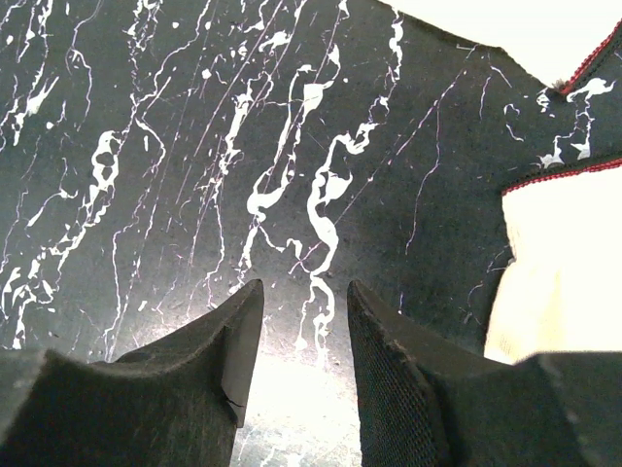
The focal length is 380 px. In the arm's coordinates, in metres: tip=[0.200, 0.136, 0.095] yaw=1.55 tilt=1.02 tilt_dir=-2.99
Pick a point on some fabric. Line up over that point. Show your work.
Fabric: at (558, 302)
Going straight down, the gripper lands at: (342, 288)
Gap right in the picture ≈ 0.111 m
Gap up in the picture ≈ -0.007 m
Picture right, in the arm's axes = (cos(yaw), sin(yaw)) = (cos(1.55), sin(1.55)) = (0.021, 1.000)
Picture up, in the arm's axes = (-sin(yaw), cos(yaw)) = (-1.000, 0.021)
Move = gap right × picture right + gap up × picture up = 0.111 × (0.021, 1.000) + (-0.007) × (-1.000, 0.021) = (0.009, 0.111) m
Target = tip + move = (0.200, 0.136) + (0.009, 0.111) = (0.209, 0.247) m
Length of the move = √(0.009² + 0.111²) = 0.111 m
Lined up to begin with (within 0.02 m)? 0.111 ≥ 0.02, so no
